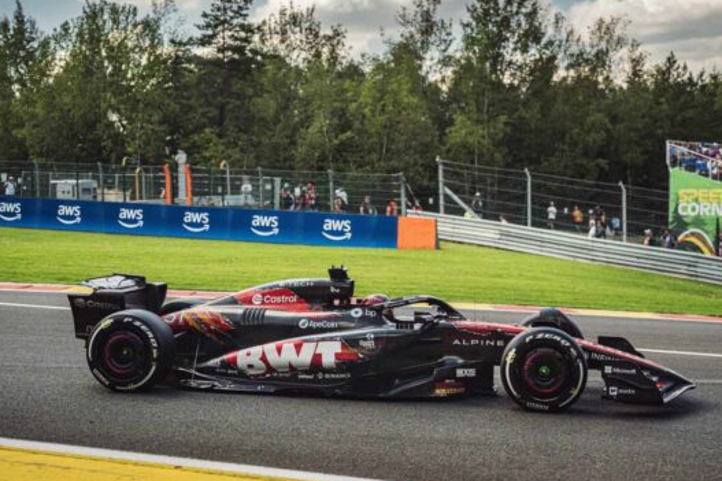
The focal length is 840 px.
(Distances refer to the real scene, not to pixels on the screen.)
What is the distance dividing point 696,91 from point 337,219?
5996 cm

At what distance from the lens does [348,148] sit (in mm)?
52548

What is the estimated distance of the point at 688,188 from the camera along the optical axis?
3507 centimetres

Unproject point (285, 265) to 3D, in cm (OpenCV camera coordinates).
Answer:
(-184, 60, 2061)

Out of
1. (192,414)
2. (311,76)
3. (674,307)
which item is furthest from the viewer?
(311,76)

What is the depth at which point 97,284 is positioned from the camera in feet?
29.5

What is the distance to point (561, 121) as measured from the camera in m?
59.2

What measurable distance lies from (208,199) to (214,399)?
69.3 feet

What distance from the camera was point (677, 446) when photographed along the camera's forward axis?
6.60 m

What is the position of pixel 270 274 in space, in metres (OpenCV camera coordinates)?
(-2.00, 0.76, 18.65)

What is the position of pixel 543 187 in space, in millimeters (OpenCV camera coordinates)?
(5874, -1723, 26894)

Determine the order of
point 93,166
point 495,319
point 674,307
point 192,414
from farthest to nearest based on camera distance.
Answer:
1. point 93,166
2. point 674,307
3. point 495,319
4. point 192,414

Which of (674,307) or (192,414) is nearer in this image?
(192,414)

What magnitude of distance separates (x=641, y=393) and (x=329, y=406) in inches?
111

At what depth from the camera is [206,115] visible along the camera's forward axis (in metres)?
62.1

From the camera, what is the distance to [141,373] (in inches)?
317

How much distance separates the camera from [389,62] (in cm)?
5845

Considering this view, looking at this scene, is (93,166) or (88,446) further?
(93,166)

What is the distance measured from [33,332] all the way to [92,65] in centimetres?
5212

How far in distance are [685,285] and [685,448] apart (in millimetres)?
16450

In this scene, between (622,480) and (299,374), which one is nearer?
(622,480)

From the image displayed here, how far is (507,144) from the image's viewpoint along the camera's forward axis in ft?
187

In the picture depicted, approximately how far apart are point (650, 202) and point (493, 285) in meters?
10.1
